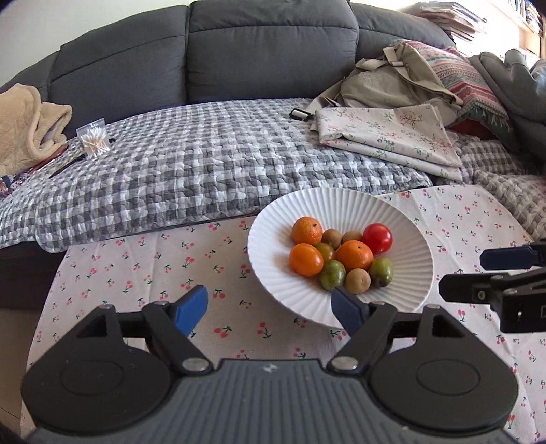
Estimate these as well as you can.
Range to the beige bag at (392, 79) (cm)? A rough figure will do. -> 57 cm
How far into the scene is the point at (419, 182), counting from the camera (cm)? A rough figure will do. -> 38 cm
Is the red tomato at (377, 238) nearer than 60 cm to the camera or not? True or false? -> True
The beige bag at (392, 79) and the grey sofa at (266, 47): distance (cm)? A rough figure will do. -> 40 cm
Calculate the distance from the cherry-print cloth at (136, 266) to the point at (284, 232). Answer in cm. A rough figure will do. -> 21 cm
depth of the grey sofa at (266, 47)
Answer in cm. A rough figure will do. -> 66 cm
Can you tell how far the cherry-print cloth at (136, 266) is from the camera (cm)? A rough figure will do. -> 31 cm
